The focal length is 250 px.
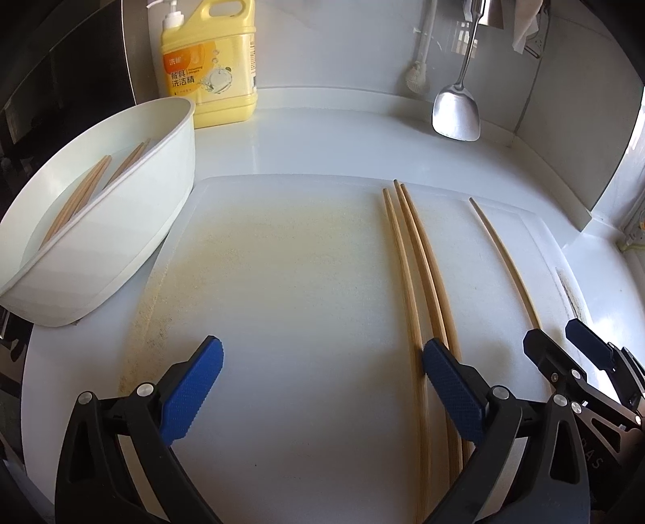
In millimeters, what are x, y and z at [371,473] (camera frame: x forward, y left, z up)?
(83, -22, -93)

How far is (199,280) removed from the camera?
0.139m

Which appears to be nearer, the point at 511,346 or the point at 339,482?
the point at 339,482

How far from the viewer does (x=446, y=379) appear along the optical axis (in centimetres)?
8.2

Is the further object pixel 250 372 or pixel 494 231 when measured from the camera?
pixel 494 231

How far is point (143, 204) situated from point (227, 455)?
14.8 centimetres

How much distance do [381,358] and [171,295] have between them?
12.6 centimetres

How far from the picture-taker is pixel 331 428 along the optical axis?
3.79 inches

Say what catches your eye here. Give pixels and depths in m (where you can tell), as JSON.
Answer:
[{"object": "white cutting board", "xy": [282, 262], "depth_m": 0.149}, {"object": "white oval holder", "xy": [121, 226], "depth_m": 0.109}, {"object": "single chopstick", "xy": [504, 258], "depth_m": 0.165}, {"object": "yellow detergent bottle", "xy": [210, 69]}]

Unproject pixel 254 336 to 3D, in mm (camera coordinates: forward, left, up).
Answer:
(121, 35, -35)

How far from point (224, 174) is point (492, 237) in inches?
10.11

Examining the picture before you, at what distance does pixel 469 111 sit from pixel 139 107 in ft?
1.588

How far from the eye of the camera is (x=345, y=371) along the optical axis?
11.3 centimetres

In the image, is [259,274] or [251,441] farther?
[259,274]

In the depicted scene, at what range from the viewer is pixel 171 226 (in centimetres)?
16.5

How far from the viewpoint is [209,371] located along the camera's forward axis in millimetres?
91

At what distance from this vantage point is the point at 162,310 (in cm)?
12.4

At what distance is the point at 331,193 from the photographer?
193 millimetres
